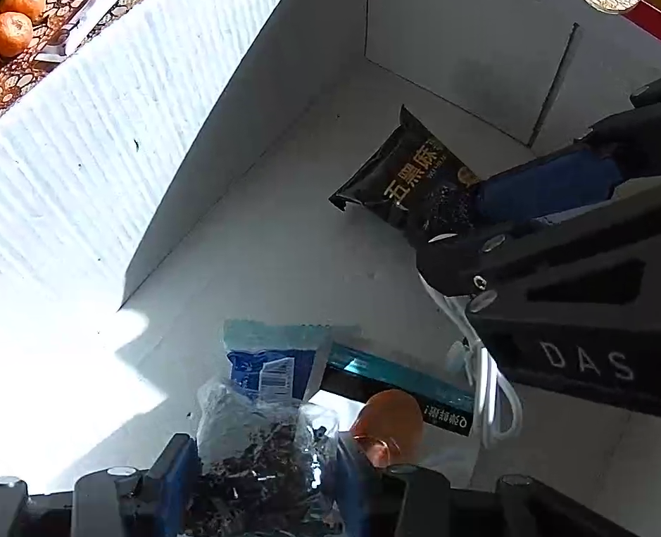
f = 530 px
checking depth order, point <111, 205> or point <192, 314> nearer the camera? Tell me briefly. Point <111, 205> is in front.
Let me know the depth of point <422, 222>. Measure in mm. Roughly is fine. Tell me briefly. 204 millimeters or so.
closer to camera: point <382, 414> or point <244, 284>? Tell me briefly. Point <382, 414> is nearer the lens.
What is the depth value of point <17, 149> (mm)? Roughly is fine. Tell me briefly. Close to 125 millimeters.
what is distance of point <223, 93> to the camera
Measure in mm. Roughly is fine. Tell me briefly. It's roughly 193 millimeters from the lens.
